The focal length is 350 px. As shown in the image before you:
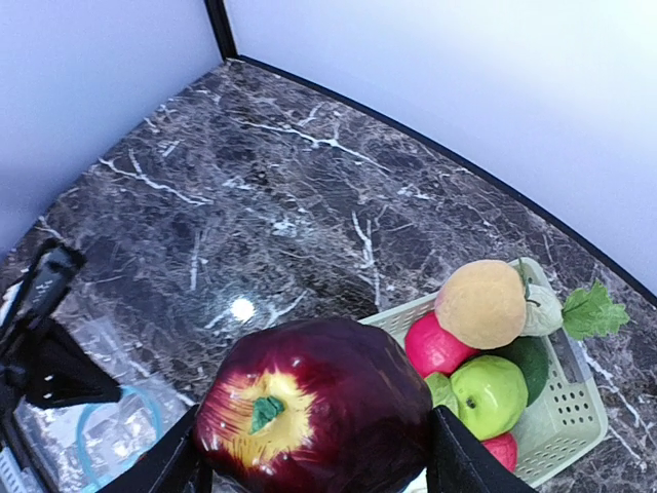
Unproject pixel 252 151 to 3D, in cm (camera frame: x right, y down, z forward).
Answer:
(-10.4, -14.8, 52.7)

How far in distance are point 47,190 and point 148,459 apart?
0.688 m

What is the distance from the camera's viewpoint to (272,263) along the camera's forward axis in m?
0.435

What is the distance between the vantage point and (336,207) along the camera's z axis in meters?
0.465

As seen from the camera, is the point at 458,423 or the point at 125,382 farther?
the point at 125,382

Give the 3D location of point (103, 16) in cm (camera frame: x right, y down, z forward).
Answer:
(-38.3, -40.8, 45.0)

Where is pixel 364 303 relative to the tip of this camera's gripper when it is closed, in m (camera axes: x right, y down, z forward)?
(0.053, 0.013, 0.307)

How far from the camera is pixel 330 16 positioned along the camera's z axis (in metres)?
0.481

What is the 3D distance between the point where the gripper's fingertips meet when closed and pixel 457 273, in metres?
0.226

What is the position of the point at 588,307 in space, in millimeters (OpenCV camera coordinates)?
(225, 50, 231)

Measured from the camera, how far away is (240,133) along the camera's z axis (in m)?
0.549

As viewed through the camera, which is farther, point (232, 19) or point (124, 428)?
point (232, 19)

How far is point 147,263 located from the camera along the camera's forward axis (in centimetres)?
44.9

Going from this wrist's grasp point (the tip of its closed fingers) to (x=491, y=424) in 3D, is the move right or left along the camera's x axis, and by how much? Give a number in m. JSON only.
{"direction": "right", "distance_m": 0.141}

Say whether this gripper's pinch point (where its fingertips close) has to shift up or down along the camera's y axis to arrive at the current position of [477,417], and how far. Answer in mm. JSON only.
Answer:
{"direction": "down", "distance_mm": 88}

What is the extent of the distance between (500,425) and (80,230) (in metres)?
0.623

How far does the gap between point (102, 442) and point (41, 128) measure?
1.717 feet

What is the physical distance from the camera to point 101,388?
235 mm

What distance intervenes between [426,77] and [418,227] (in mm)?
223

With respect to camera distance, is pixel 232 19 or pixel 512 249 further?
pixel 232 19

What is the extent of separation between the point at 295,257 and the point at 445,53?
1.112 feet

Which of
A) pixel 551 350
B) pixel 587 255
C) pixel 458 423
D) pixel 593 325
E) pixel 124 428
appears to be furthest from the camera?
pixel 587 255

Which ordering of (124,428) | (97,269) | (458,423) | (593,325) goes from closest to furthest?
(458,423), (593,325), (124,428), (97,269)

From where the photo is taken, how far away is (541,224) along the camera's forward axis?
1.407 ft

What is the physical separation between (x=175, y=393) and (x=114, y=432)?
103mm

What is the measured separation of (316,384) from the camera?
0.072 m

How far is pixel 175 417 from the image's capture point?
0.351 metres
